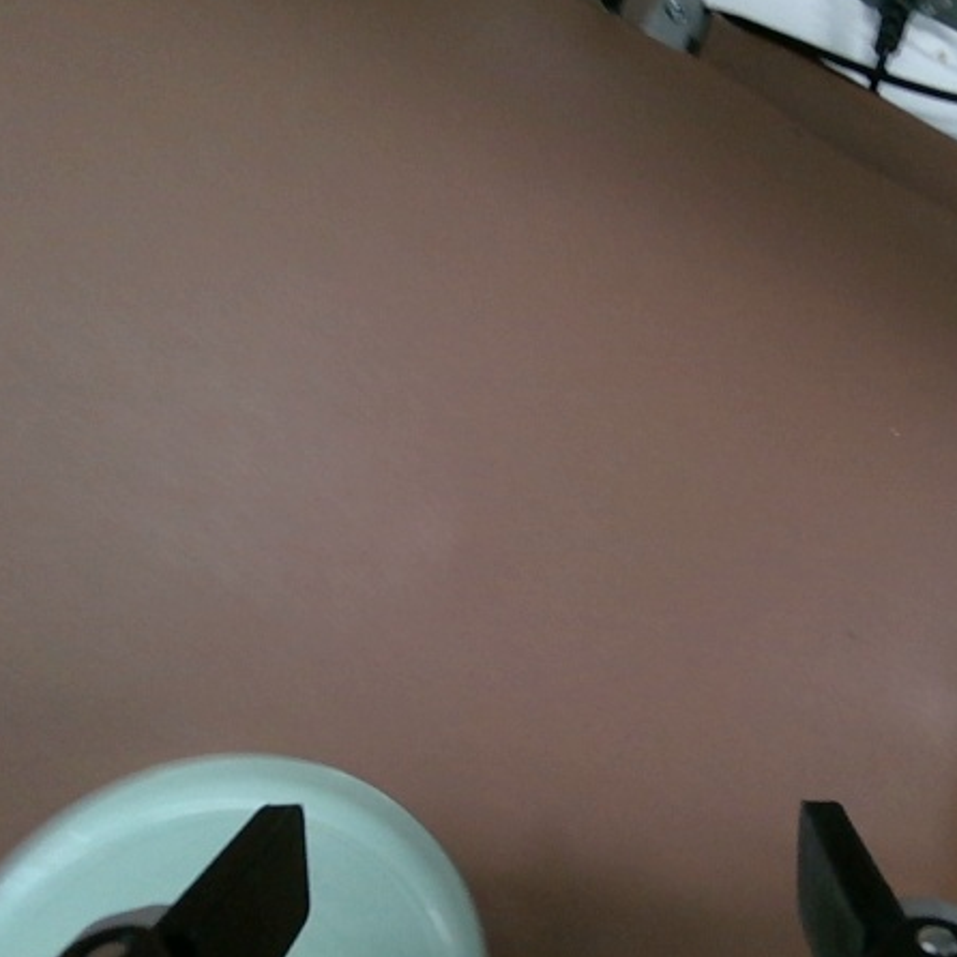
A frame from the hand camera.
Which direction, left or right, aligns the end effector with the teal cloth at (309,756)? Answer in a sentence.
I can't spot any teal cloth.

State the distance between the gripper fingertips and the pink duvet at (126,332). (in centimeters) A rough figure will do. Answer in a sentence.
No pink duvet in view, so I can't say.

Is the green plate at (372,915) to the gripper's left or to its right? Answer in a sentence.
That's left.

